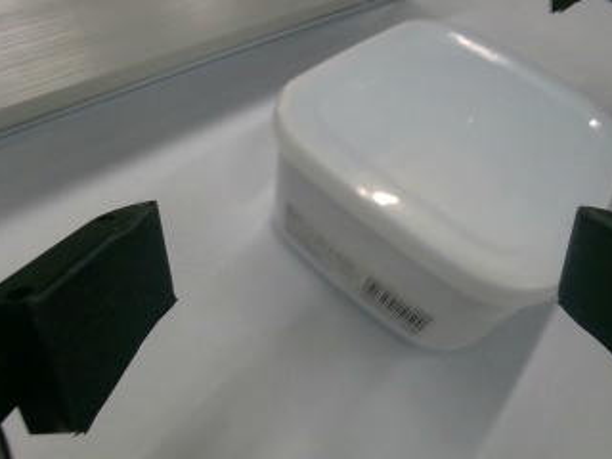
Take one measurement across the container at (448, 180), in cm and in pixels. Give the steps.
Physical size ≈ 12.9 cm
Opposite edges: (357, 303), (500, 50)
Apparent size = √((500 − 357)² + (303 − 50)²) = 291 px
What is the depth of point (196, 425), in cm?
13.6
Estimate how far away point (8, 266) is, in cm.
15.4
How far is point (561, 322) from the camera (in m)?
0.189
